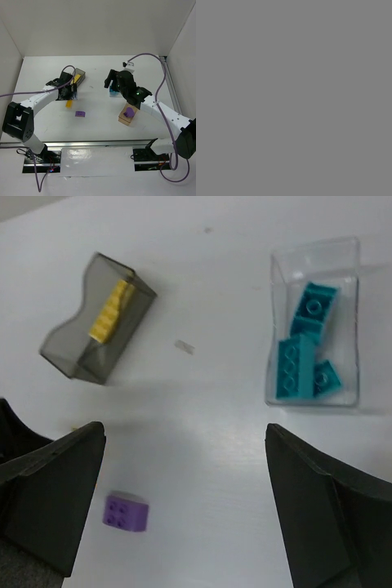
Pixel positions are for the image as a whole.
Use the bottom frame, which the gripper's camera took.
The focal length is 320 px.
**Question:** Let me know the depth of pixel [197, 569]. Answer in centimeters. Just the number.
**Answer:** 35.9

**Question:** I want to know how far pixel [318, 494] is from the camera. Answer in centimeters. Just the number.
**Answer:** 8.5

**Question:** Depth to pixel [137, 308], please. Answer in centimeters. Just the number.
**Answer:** 46.0

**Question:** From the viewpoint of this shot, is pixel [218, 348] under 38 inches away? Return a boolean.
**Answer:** True

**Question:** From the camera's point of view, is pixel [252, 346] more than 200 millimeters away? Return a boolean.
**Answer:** True

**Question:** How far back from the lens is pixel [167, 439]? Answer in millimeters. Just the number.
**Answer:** 404

